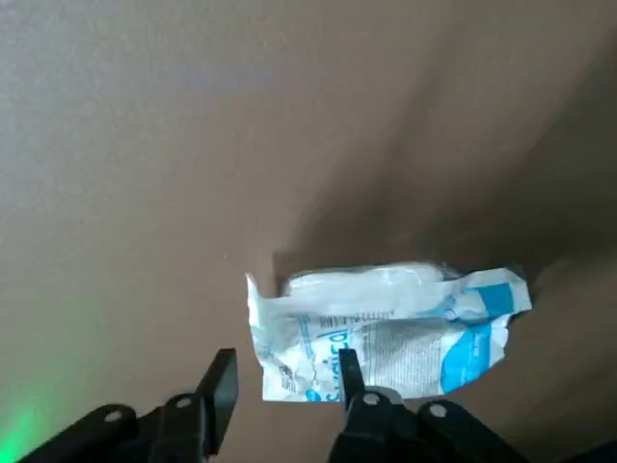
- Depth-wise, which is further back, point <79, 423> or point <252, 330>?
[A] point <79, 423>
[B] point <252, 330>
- [B]
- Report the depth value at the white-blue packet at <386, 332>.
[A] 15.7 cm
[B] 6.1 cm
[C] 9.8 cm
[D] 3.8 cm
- [A]
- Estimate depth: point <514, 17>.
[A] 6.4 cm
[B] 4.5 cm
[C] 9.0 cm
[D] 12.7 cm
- [C]
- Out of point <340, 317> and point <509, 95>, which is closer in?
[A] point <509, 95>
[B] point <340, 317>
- [A]
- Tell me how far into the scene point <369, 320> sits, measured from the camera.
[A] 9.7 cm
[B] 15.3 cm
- [B]
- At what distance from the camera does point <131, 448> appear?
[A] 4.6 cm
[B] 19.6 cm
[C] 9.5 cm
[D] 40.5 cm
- [C]
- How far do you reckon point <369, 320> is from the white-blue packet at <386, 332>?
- 1.0 cm
